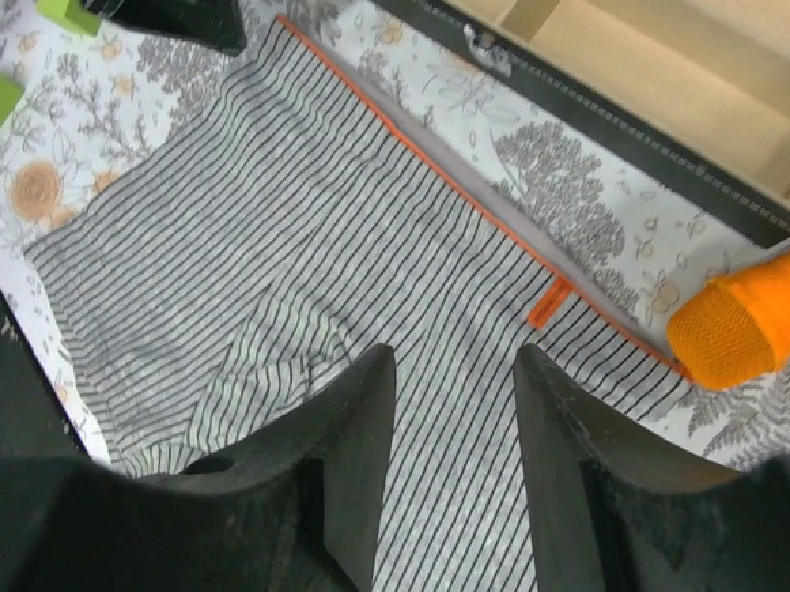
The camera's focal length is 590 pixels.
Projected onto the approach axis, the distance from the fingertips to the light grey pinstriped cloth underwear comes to 15.6 centimetres.
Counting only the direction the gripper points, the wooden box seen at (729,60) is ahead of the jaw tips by 18.8 centimetres.
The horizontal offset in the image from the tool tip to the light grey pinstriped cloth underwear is 10.0 centimetres to the left.
